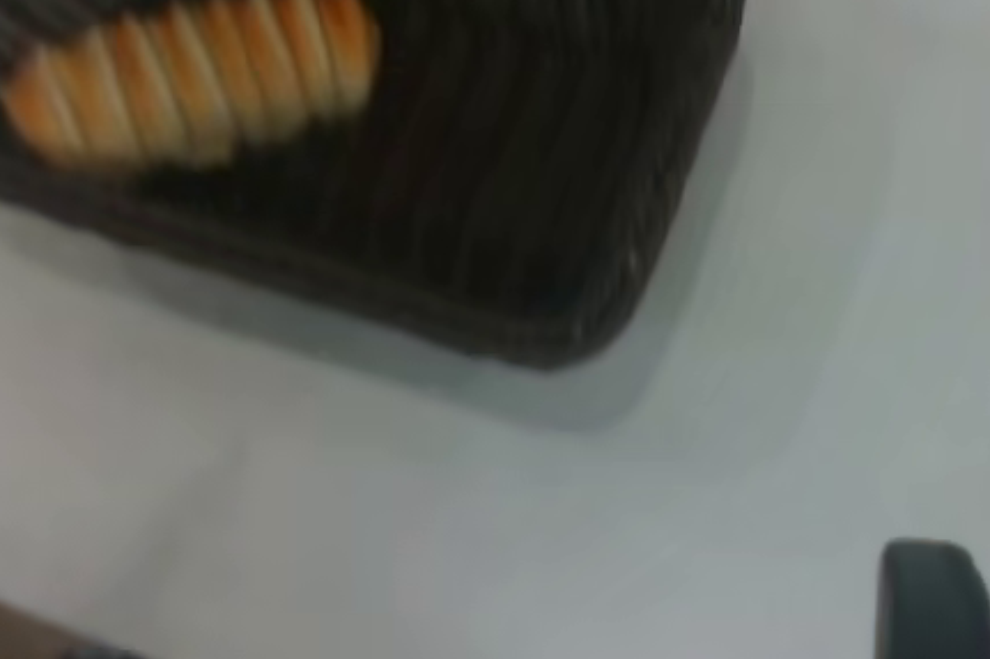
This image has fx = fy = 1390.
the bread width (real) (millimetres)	67
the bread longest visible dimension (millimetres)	147
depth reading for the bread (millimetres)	567
